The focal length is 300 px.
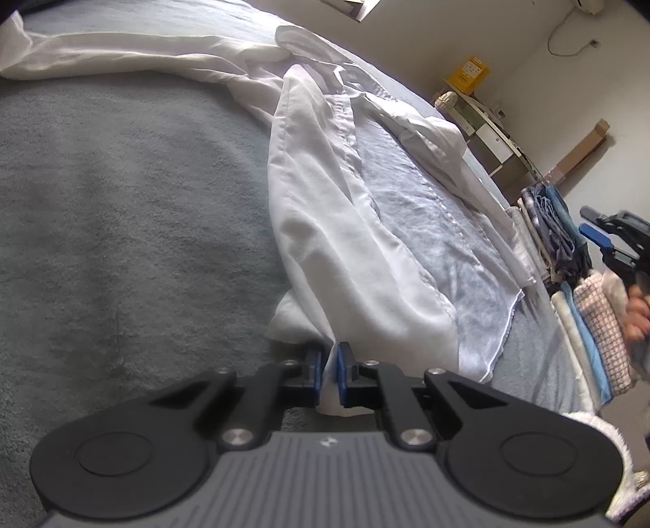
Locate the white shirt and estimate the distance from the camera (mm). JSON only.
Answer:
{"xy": [325, 211], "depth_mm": 182}

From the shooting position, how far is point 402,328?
15.1 cm

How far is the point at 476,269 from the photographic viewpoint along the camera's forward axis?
32.4 cm

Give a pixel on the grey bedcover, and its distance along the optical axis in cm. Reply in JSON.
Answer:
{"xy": [122, 211], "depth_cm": 12.4}

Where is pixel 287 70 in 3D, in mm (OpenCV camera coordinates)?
(-49, -243, 293)

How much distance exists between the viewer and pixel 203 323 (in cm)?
12.6

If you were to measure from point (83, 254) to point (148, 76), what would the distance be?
0.632 feet

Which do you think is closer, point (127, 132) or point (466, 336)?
point (127, 132)

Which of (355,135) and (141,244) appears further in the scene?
(355,135)

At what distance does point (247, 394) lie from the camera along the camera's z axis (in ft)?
0.251

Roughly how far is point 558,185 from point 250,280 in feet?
6.696

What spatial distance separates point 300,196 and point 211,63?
7.32 inches

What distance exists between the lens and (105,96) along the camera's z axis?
0.487 feet

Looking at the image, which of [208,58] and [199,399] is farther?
[208,58]

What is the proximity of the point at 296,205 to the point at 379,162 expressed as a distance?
0.606 ft

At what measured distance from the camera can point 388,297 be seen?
6.28 inches

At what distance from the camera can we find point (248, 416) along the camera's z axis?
6.6 centimetres

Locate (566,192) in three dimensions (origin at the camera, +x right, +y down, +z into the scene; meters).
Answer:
(1.505, -0.525, 1.391)

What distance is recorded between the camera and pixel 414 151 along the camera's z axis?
1.338ft
